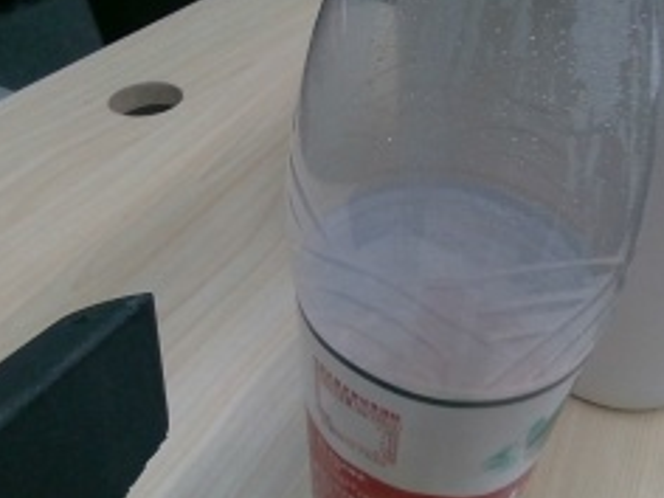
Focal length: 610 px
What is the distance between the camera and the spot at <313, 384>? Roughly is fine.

13 centimetres.

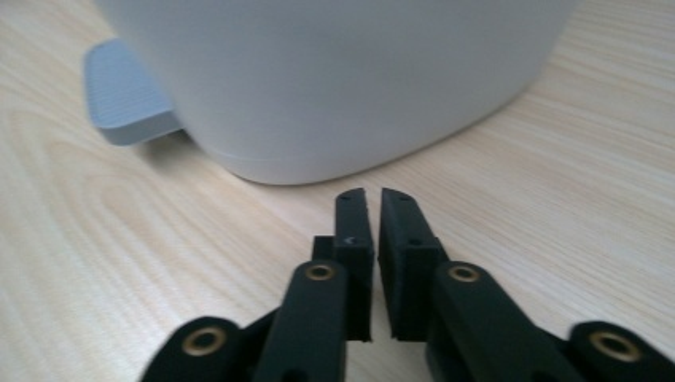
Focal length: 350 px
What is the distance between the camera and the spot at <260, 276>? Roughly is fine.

12 centimetres.

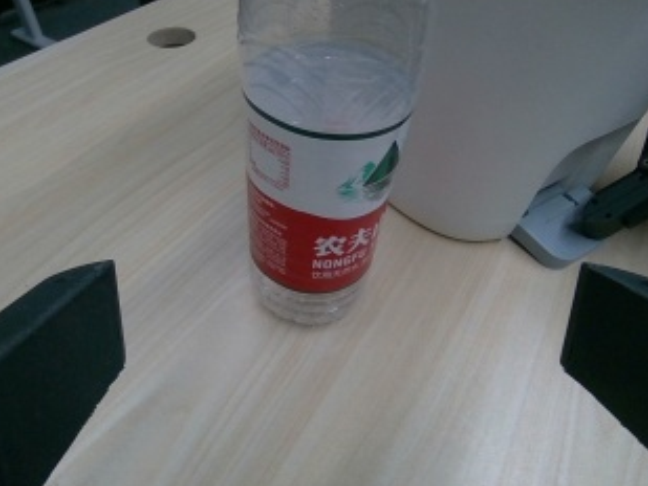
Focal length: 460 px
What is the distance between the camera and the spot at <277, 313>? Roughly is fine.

24 centimetres.

